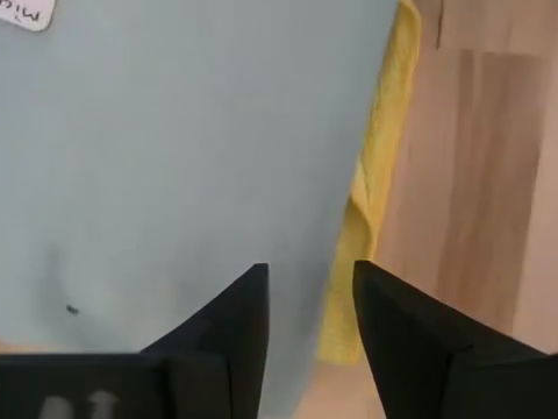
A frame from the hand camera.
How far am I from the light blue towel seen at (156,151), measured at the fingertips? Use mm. The distance from the fingertips to the light blue towel seen at (156,151) is 79 mm.
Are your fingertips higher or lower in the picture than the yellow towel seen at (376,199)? The fingertips are lower in the picture.
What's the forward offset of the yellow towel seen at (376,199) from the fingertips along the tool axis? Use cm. The forward offset of the yellow towel seen at (376,199) from the gripper's fingertips along the tool axis is 3.0 cm.
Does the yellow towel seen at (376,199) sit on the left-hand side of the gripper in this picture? No
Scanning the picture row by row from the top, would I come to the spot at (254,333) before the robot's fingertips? No.
